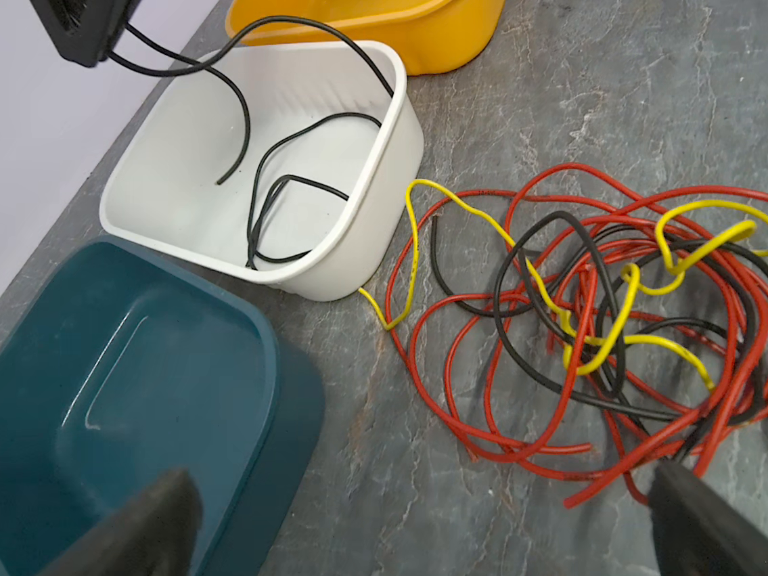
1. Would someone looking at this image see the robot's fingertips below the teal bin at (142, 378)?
yes
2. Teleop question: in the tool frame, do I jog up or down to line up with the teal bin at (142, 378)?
down
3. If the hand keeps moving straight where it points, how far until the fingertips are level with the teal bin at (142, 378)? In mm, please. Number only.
200
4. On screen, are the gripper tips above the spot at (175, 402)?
no
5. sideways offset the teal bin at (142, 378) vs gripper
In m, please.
left 0.199
